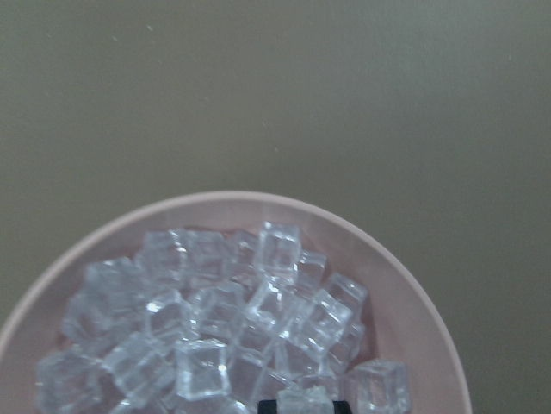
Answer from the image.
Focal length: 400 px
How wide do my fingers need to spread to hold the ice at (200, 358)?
2.3 cm
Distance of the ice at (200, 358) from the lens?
19.6 cm
